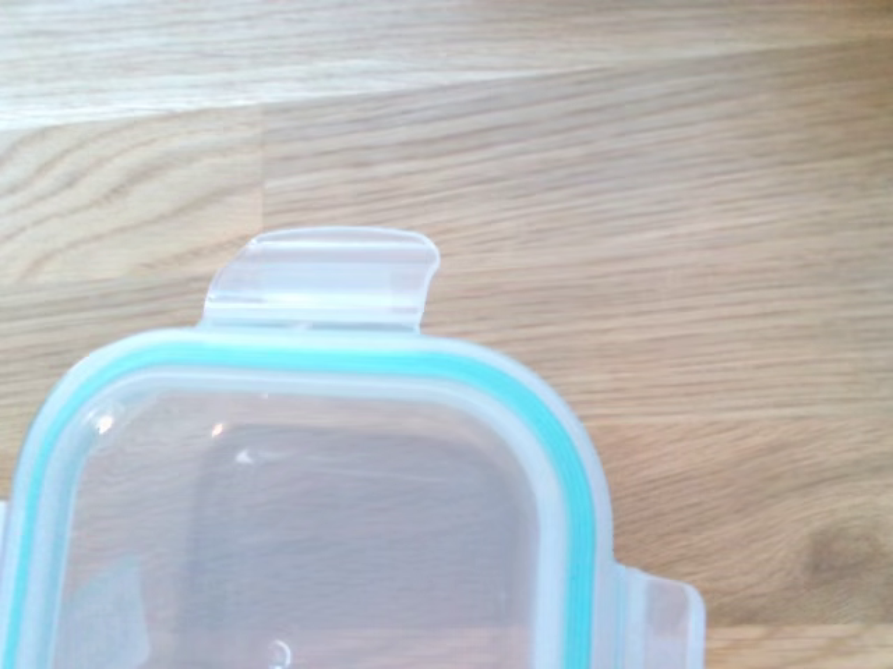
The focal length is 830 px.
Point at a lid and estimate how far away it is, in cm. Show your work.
Location: (289, 481)
Edges: (23, 448), (592, 448)
Apparent size = 592 - 23 = 569 px
Physical size ≈ 16.3 cm
Distance = focal length × physical size / apparent size = 830 × 16.3 / 569 = 23.8 cm
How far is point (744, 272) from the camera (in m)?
0.224
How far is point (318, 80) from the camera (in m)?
0.251
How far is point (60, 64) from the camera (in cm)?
26.6
